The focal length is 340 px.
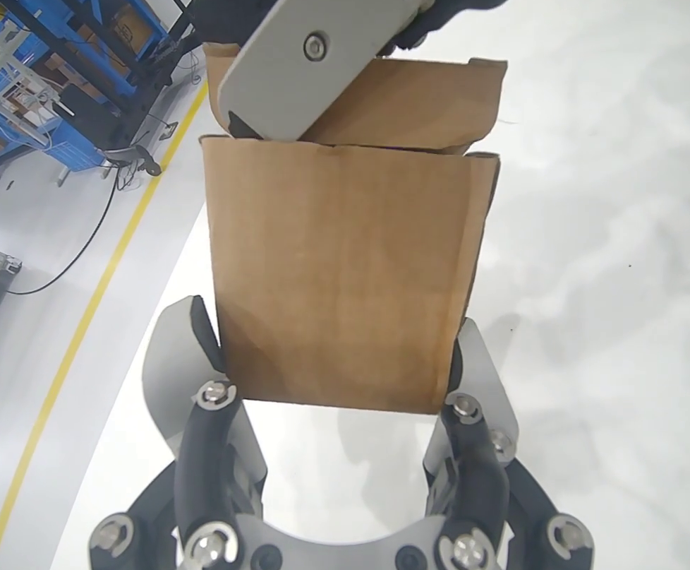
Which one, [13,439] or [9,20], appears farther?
[9,20]

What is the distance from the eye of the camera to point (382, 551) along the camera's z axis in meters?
0.056

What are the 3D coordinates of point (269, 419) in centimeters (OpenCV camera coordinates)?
(-5.2, 9.2, 22.4)

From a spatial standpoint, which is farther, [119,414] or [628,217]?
[119,414]

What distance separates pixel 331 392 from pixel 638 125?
10.76 inches

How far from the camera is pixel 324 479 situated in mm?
192

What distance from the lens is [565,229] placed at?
0.213m

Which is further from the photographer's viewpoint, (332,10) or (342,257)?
(342,257)

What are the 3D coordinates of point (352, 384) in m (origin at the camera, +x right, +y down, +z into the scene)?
(0.003, 0.034, 0.115)

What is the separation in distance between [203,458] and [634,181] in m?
0.274

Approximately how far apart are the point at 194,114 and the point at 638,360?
241.8 cm

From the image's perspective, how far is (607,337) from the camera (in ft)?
0.575

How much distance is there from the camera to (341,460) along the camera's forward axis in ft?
0.635

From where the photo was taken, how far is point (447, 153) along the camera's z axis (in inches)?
3.75

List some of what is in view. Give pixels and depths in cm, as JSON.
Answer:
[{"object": "carton", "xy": [342, 268], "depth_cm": 10.4}]

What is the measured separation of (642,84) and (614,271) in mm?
156

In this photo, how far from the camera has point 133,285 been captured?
1.554m

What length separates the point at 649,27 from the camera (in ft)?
0.862
